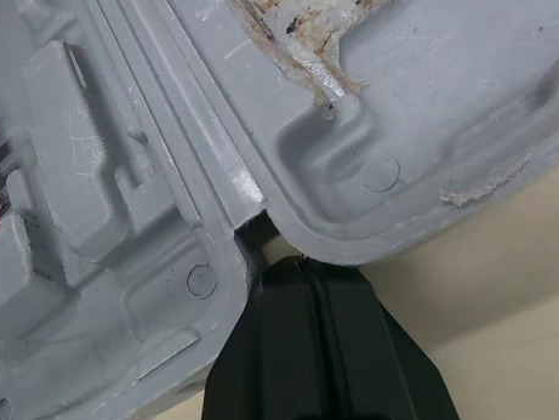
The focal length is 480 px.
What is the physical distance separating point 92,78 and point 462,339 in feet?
0.38

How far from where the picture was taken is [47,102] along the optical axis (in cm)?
12.9

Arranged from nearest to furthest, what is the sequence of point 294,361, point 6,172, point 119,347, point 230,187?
1. point 294,361
2. point 230,187
3. point 119,347
4. point 6,172

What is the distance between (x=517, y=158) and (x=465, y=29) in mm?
44

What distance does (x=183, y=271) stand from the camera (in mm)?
114

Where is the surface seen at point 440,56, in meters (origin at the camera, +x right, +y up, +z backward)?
(0.034, 0.032, -0.103)

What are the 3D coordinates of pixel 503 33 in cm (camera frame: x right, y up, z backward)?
(4.5, 3.6, -10.0)

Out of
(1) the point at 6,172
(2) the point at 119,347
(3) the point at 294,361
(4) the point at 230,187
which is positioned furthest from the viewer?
(1) the point at 6,172

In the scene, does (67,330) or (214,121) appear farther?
(67,330)

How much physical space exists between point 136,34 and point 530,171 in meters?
0.09

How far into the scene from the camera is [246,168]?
3.68 inches

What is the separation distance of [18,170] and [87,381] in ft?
0.22

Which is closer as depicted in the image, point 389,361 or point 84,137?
point 389,361

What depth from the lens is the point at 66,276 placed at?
125 mm

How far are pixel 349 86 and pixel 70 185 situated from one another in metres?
0.07

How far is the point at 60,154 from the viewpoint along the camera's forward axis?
12.2 centimetres

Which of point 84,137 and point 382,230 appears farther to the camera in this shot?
point 84,137

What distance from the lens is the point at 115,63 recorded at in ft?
0.39

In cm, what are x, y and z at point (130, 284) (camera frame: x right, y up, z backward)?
(-3.8, -1.9, -12.0)

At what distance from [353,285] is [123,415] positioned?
1.98 inches

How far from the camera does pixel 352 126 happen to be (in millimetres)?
102

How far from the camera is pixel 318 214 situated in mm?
91

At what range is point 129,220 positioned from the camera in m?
0.11
